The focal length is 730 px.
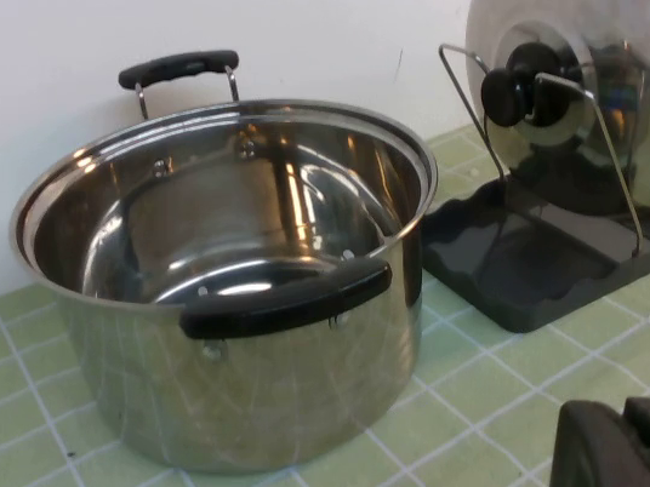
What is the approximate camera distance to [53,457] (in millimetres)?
437

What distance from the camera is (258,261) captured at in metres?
0.553

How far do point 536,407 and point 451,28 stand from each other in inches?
14.71

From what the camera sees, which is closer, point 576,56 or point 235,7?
point 576,56

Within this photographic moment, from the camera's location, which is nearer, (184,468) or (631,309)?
(184,468)

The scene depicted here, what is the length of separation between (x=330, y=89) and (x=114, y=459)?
354mm

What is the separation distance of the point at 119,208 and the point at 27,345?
0.423 feet

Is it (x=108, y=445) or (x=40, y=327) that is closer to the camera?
(x=108, y=445)

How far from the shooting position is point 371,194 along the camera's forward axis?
0.496m

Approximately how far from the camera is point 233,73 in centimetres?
53.4

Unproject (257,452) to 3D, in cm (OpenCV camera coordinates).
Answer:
(-3.6, 11.3, 39.3)

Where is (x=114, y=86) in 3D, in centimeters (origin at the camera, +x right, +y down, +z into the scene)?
(-15.2, -11.4, 53.8)

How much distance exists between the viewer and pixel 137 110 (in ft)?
1.818

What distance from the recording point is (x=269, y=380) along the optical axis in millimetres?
358

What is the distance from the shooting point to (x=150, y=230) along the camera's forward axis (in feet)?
1.702

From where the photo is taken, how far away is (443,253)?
56.7 cm

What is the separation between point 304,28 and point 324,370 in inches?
12.78

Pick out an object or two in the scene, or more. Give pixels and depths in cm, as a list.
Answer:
- lid (632, 103): 42.9 cm
